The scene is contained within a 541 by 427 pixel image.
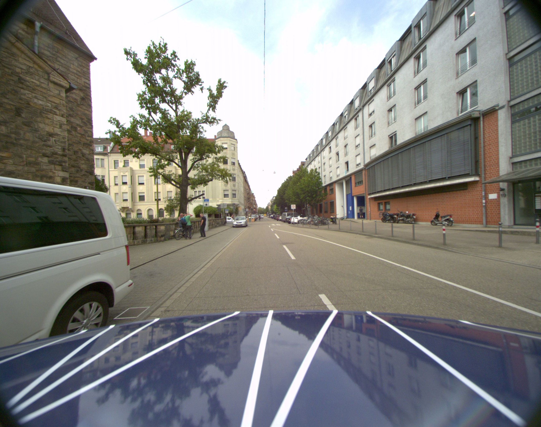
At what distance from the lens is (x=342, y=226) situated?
18.5 meters

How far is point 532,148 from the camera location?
10043 mm

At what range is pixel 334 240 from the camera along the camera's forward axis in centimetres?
1085

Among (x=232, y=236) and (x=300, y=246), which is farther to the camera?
(x=232, y=236)

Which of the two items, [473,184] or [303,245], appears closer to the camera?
[303,245]

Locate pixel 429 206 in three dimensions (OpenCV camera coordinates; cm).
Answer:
(1331, -79, 1598)

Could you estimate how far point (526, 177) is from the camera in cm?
903

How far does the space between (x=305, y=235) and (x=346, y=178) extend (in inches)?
902

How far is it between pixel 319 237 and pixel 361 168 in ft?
61.0

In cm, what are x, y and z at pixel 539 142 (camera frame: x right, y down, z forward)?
(1389, -377, 987)

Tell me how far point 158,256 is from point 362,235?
12.3 metres

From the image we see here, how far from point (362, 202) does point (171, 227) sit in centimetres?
2775

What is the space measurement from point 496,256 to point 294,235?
9545mm

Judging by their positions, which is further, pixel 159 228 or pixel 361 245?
pixel 159 228

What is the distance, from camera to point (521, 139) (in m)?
10.6

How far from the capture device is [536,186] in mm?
11077

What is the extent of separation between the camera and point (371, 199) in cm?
2450

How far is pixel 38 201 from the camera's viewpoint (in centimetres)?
195

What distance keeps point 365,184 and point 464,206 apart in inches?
516

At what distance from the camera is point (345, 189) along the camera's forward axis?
1285 inches

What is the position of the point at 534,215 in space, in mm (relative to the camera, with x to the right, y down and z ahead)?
(13931, 18, 10073)

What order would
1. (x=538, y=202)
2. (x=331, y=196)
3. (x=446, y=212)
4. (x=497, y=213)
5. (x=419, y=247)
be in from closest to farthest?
(x=419, y=247), (x=538, y=202), (x=497, y=213), (x=446, y=212), (x=331, y=196)

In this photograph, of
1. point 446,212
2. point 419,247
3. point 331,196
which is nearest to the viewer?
point 419,247
